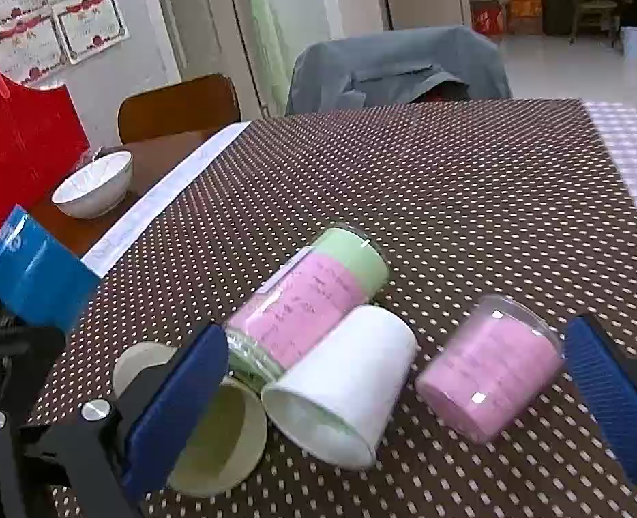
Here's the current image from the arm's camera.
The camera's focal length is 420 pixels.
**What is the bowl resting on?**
The bowl is on a brown wooden surface beyond the edge of the dotted cloth.

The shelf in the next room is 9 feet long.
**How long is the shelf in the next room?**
9 feet

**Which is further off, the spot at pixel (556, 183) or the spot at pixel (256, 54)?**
spot at pixel (256, 54)

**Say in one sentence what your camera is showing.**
Some paper cups and pink-filled clear containers lie on a table with a brown dotted cloth, between your gripper's blue-padded fingers.

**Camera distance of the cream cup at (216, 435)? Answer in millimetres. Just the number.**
252

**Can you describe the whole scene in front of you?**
You are looking across a table covered in a brown cloth with pale dots, where cups and clear containers with pink contents or wrapping are lying. A white bowl sits off to the left near something red, and a grey garment is draped at the far side of the table. Behind that are papers on the wall and a pale floor.

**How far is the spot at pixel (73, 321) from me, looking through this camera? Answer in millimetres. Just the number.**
191

